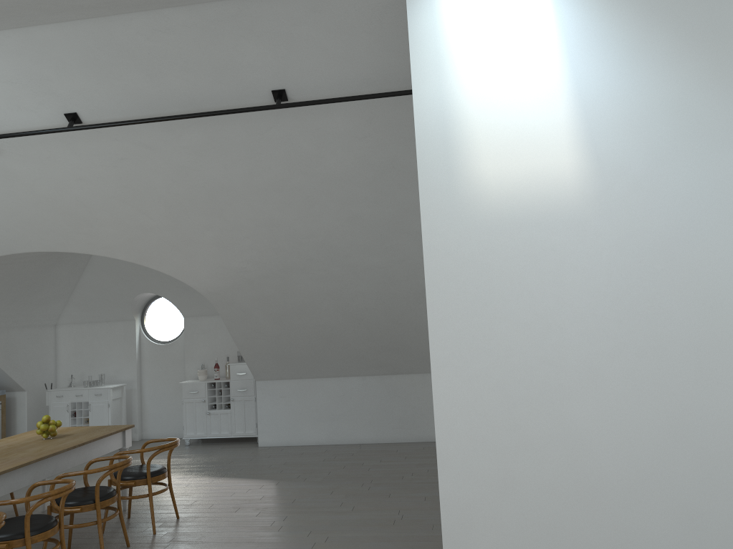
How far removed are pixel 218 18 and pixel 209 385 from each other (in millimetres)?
5966

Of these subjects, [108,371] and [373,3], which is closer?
[373,3]

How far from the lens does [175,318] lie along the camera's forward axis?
4511cm

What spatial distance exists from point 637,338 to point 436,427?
47.2 inches

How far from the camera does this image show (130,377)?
10.1m

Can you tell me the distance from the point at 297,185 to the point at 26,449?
3253 mm

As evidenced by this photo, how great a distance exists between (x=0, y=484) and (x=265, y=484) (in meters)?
2.89

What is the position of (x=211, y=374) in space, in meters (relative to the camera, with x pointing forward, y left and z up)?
(9.86, 2.40, -1.55)

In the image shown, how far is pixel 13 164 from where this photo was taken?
6.04 meters

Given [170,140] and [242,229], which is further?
[242,229]

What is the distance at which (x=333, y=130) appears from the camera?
558 cm

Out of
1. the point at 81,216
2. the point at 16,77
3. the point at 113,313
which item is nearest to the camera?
the point at 16,77

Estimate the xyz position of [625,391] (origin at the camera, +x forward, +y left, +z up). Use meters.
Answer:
(3.45, -1.40, -0.63)

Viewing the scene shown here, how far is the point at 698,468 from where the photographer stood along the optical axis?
338cm

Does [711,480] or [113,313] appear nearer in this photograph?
[711,480]

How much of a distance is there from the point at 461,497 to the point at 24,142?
4.98m

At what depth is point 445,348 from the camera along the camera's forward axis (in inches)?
142

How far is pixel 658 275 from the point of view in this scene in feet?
11.3

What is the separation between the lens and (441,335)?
361 centimetres

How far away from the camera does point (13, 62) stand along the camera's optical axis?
517cm

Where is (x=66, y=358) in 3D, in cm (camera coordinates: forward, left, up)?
(1023, 482, -135)

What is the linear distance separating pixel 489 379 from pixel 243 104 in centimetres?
325

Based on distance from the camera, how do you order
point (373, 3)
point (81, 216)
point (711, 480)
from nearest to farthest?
point (711, 480), point (373, 3), point (81, 216)
